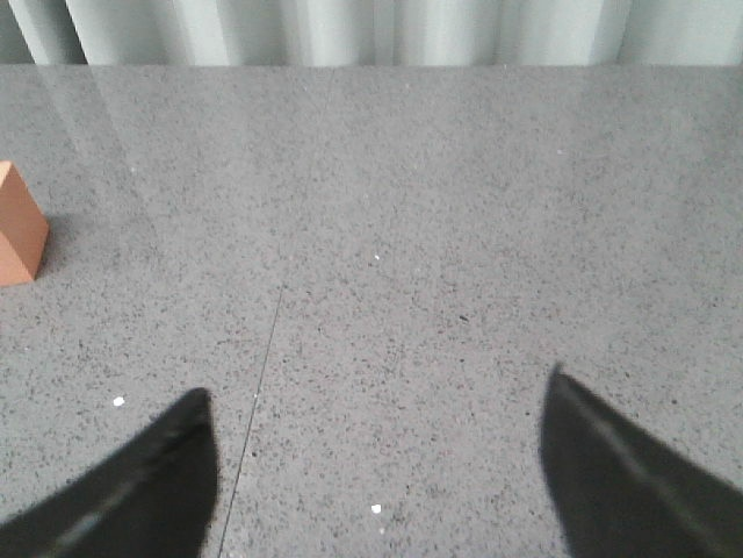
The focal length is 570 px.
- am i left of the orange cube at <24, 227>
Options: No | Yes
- No
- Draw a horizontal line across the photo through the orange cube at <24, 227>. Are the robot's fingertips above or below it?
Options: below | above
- below
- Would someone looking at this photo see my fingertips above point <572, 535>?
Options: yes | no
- yes
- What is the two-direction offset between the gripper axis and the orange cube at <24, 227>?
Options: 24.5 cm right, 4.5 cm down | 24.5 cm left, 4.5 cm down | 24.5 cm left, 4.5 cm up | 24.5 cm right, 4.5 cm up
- 24.5 cm left, 4.5 cm down
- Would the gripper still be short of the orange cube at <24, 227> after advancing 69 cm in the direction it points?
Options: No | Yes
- No
